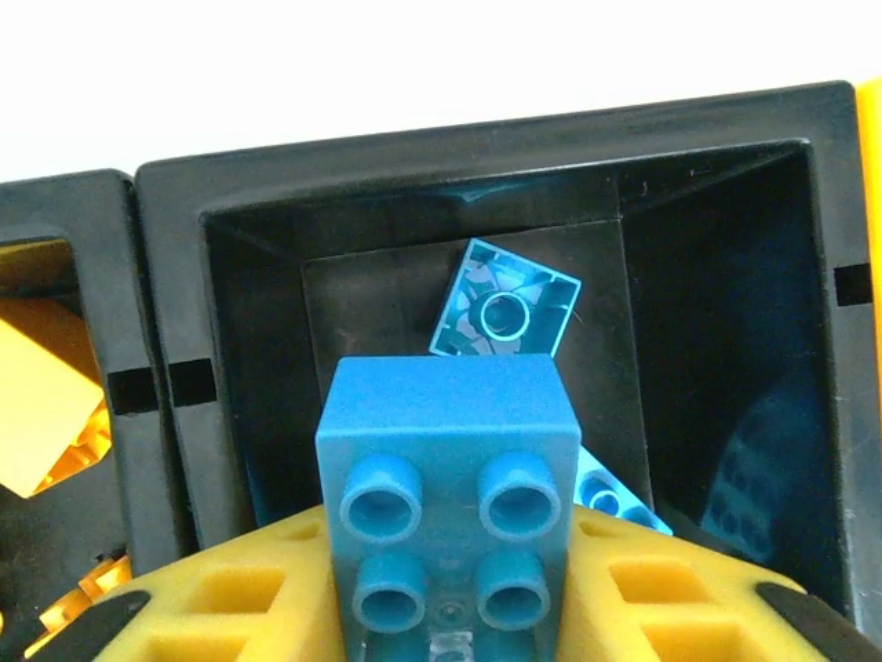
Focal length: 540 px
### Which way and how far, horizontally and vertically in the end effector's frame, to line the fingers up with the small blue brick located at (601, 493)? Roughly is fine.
right: 4 cm; down: 3 cm

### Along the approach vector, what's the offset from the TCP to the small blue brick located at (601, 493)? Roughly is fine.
4 cm

